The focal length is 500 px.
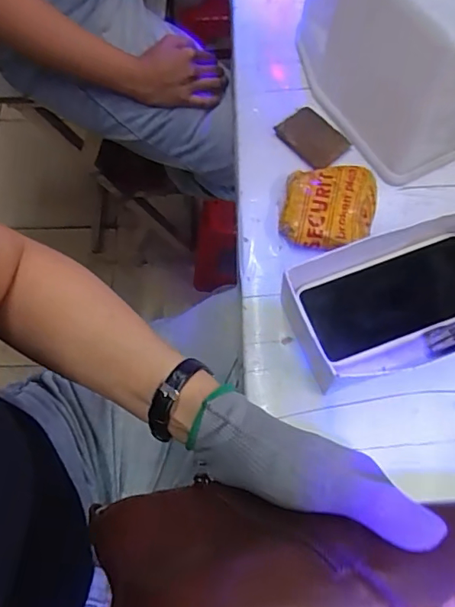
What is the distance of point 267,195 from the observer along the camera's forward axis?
1.643 feet

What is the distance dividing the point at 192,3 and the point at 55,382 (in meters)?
0.95

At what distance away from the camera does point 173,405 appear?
0.981 ft

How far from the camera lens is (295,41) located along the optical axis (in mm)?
581

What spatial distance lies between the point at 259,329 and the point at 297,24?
38.4 centimetres

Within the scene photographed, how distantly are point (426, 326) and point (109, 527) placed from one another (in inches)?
11.52

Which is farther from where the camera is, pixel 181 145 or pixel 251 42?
pixel 181 145

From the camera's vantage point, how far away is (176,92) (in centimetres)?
68.9

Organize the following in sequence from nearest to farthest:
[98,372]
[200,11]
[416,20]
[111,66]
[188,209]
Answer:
[98,372] < [416,20] < [111,66] < [200,11] < [188,209]

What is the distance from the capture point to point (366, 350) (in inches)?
16.50

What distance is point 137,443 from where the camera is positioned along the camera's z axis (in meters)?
0.47

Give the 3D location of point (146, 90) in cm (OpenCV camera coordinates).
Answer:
(-11.1, -29.2, 68.3)

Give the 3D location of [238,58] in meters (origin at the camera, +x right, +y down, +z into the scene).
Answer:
(0.013, -0.289, 0.588)

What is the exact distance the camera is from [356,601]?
20.4 cm

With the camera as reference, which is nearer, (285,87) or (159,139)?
(285,87)

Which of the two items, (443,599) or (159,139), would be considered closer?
(443,599)

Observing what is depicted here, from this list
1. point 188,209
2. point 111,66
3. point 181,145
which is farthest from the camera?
point 188,209

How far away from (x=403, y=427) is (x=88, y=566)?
0.27m

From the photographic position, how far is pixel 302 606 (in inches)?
7.75

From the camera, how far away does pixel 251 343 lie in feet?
1.44

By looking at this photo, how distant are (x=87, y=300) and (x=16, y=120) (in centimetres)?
150.3

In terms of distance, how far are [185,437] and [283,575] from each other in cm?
11.4

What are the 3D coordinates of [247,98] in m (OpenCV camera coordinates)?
(0.023, -0.231, 0.561)
